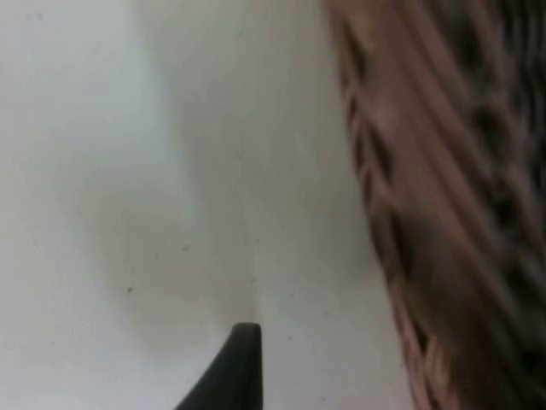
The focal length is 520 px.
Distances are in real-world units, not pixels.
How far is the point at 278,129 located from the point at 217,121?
17 millimetres

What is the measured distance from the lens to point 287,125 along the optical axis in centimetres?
14.1

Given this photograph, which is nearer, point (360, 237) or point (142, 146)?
point (142, 146)

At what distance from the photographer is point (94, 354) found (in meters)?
0.126

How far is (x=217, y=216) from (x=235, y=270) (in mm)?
15

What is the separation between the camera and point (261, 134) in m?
0.138

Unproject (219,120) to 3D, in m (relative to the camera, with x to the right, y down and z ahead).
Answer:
(-0.015, -0.024, 0.134)

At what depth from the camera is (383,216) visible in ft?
0.491

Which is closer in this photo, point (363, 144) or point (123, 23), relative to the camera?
point (123, 23)

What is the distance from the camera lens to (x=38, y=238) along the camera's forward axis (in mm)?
121

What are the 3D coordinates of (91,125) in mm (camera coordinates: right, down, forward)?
(-43, -21, 124)

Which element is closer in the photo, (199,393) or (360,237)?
(199,393)

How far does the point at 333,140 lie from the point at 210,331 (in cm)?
6.2

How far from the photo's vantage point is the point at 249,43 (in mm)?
136

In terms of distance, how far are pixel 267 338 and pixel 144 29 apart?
8.5 centimetres

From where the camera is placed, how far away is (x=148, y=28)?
0.419ft

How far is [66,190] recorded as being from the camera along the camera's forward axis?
0.123 metres

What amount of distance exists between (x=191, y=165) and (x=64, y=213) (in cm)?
3.2

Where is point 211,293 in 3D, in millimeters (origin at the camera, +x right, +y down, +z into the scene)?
(-17, 20, 136)

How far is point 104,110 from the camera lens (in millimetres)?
125
